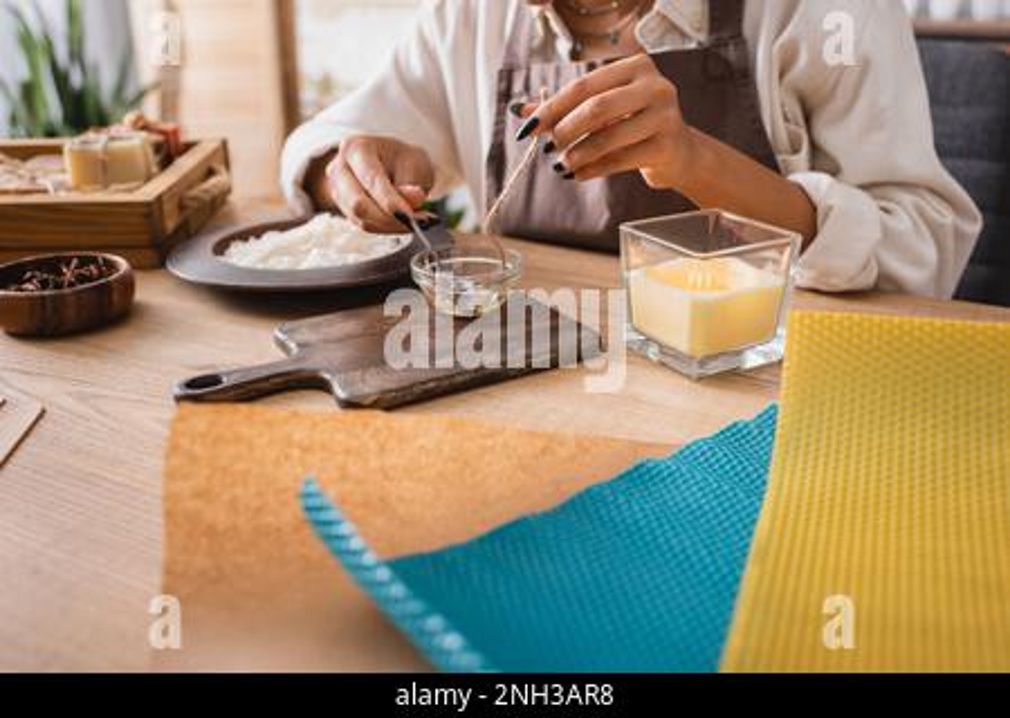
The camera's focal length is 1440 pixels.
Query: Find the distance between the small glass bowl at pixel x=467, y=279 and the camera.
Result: Depth: 107.2 centimetres.
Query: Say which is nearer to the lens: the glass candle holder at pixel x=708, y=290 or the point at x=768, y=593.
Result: Looks like the point at x=768, y=593.
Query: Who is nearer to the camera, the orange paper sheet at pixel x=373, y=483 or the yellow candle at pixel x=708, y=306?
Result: That would be the orange paper sheet.
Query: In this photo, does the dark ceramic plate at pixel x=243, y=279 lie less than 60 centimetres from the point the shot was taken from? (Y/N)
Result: N
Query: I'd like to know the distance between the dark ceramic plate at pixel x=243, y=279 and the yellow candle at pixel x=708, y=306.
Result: About 38.3 centimetres apart.
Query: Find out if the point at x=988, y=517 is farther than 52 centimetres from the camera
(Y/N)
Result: Y
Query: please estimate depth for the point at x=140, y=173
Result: Maybe 134.4 centimetres.
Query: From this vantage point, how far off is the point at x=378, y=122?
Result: Approximately 152.4 centimetres.
